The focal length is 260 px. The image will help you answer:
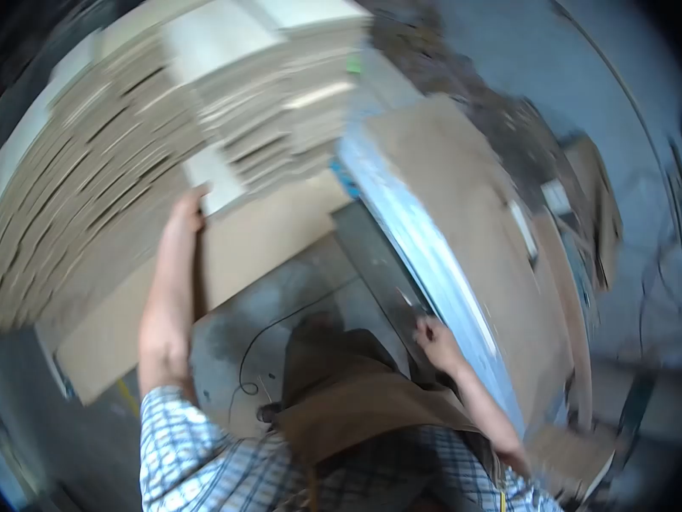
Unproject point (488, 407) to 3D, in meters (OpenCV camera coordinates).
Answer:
(0.288, 0.288, 0.382)

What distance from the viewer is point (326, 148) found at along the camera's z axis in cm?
51.6

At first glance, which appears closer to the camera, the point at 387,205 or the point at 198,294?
the point at 198,294

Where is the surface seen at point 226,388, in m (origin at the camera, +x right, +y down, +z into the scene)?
(-0.671, 0.783, 1.292)

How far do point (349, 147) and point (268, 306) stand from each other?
100.8 cm

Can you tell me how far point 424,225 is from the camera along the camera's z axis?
63.8 cm

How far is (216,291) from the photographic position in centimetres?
54.7

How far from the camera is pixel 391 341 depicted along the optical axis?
4.685ft

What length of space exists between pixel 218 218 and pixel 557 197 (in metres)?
1.103

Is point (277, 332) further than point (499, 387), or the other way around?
point (277, 332)

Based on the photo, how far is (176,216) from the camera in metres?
0.391

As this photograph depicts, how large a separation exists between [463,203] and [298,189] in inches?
17.61

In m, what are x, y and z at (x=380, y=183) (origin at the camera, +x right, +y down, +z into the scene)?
(0.099, -0.183, 0.640)

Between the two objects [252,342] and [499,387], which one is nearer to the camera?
[499,387]

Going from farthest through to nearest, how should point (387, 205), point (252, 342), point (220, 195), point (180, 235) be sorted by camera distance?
point (252, 342), point (387, 205), point (220, 195), point (180, 235)

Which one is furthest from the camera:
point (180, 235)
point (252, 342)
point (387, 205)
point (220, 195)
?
point (252, 342)

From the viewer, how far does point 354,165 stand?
0.646 meters

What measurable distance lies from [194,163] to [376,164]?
444 mm

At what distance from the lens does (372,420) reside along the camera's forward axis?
207mm

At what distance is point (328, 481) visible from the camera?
0.157m

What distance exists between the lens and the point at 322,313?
1.456 metres

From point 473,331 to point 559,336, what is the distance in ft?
1.306

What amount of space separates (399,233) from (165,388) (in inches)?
22.92
